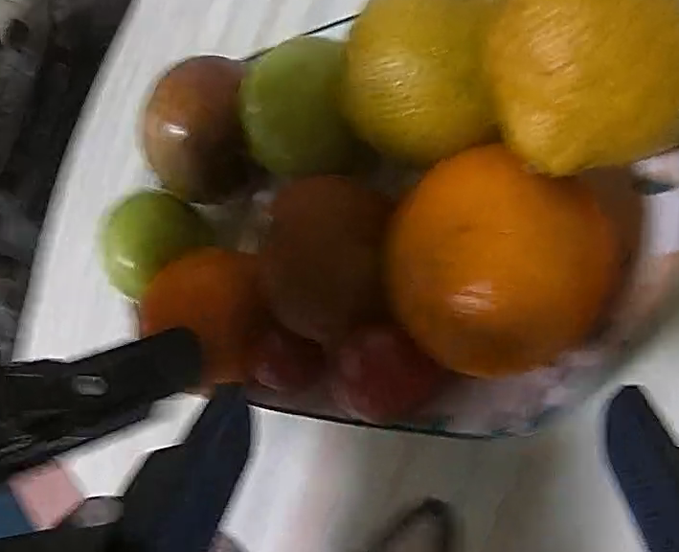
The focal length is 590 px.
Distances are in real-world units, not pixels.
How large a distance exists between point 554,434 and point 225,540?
0.18 m

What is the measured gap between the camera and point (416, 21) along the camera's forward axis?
0.16m

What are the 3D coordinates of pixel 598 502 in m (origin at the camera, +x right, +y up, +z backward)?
(0.078, -0.072, -0.162)

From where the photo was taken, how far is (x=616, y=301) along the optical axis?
146 mm

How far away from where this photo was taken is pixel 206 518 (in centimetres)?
9.4

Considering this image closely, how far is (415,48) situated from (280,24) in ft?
0.59

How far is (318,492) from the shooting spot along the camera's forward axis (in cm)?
23.6

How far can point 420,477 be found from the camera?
20.5 centimetres

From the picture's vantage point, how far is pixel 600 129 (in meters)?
0.12

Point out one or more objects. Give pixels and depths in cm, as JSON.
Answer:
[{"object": "large orange", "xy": [498, 259], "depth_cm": 13.7}]

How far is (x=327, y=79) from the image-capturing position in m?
0.20

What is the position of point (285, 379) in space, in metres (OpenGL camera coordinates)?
(-0.019, -0.036, -0.206)

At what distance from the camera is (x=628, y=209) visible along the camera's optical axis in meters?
0.15

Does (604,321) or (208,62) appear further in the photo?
(208,62)

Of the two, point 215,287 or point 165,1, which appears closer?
point 215,287

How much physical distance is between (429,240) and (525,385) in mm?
53

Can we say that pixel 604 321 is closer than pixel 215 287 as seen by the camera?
Yes

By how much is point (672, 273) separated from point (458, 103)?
0.245 feet
